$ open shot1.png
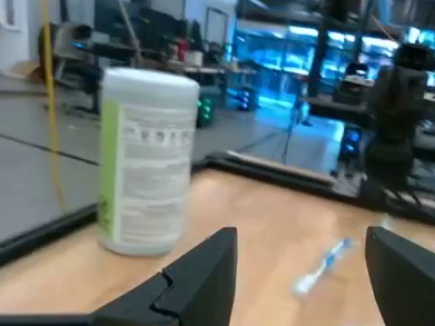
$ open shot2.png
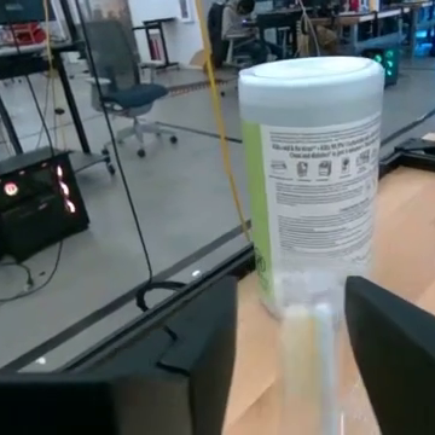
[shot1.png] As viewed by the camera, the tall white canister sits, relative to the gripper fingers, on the left.
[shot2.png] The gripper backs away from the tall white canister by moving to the left.
